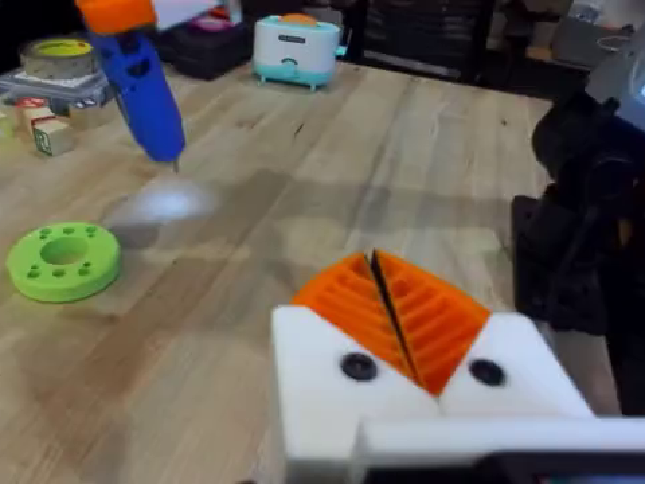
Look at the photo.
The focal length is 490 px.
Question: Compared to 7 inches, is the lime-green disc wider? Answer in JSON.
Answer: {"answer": false}

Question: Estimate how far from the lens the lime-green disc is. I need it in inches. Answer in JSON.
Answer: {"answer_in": 16.6}

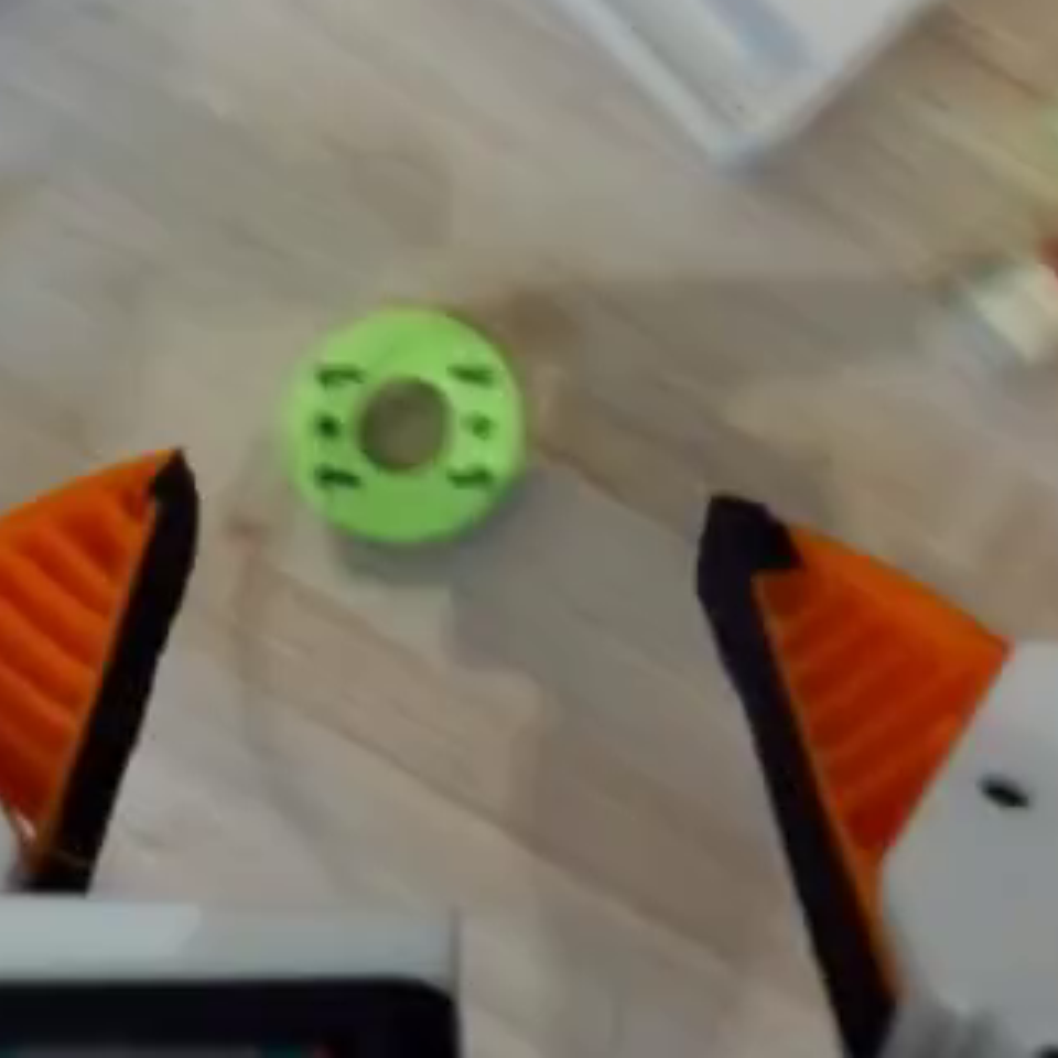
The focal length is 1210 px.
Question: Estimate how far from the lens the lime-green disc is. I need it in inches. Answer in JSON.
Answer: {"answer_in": 18.2}

